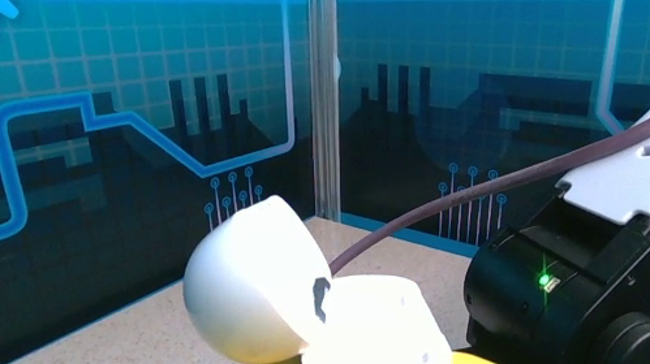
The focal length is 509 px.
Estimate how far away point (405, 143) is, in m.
0.932
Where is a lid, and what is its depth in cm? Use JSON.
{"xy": [249, 296], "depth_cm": 6.3}
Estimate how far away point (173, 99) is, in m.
0.737
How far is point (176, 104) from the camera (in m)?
0.745
